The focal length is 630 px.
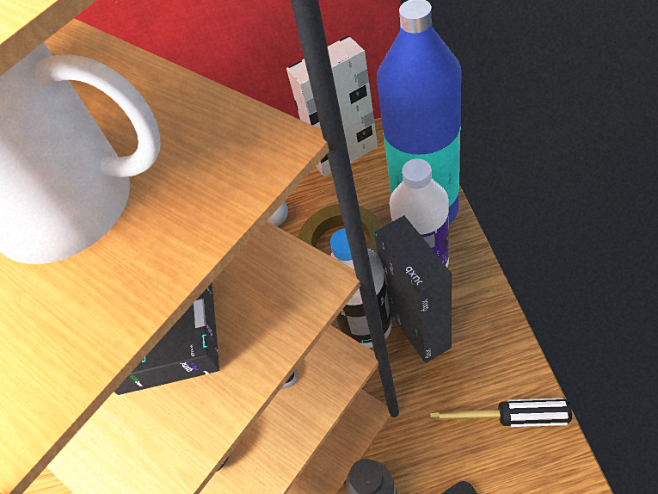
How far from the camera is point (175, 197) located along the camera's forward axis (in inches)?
13.00

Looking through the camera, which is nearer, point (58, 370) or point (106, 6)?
point (58, 370)

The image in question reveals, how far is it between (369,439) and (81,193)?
478mm

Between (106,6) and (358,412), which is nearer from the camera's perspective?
(358,412)

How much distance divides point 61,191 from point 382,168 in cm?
64.7

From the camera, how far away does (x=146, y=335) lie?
0.29 metres

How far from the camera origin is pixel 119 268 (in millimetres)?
311

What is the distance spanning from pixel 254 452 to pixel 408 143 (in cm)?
35.7

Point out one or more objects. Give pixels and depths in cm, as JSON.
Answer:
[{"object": "bottle", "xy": [371, 484], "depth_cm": 56.1}, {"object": "screwdriver", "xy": [519, 413], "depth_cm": 65.7}, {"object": "box", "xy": [416, 287], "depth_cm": 59.2}]

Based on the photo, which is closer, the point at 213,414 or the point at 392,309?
the point at 213,414

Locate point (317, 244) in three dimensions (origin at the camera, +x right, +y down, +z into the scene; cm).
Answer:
(-1.5, -0.3, 84.5)

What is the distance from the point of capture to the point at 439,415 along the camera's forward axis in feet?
2.22

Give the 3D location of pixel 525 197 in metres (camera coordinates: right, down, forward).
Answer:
(0.493, -0.124, 1.586)

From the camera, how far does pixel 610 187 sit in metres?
1.56

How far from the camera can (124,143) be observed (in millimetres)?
359

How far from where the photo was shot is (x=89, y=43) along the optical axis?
416 millimetres

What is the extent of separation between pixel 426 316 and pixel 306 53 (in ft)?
1.30

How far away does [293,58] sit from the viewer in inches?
37.87
